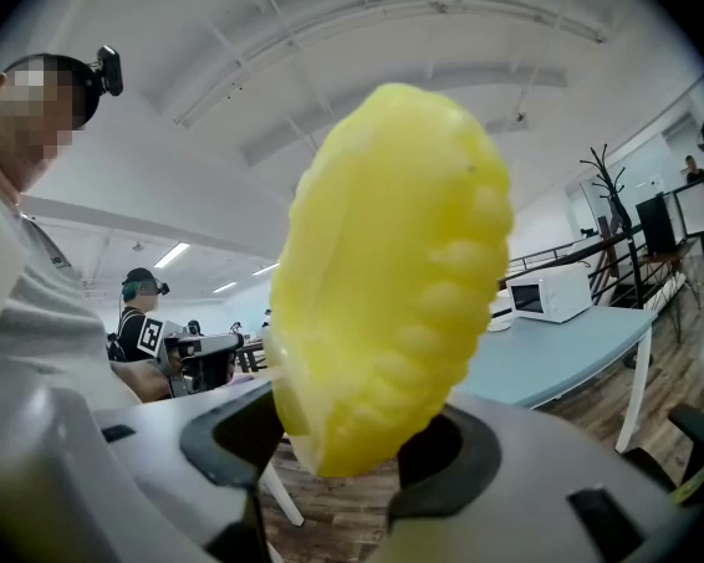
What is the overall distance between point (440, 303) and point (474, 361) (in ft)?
2.964

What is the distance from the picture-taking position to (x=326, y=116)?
6.653ft

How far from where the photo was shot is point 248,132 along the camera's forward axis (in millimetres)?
1905

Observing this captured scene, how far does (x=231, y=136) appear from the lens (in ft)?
6.018

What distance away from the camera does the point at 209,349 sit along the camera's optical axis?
0.208m

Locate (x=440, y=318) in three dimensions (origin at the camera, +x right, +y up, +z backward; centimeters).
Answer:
(3.2, -1.3, -6.5)

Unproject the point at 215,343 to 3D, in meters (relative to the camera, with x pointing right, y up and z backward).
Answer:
(-0.188, -0.086, -0.218)

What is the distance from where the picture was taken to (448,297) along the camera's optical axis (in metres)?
0.066

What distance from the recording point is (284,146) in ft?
7.185

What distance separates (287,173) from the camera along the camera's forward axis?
3.015 metres

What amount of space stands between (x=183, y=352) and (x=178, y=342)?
1.5cm

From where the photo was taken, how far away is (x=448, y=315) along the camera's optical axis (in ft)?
0.214

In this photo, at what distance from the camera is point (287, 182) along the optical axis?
127.98 inches

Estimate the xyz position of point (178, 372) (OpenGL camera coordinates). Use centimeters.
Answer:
(-23.8, -12.6, -18.5)
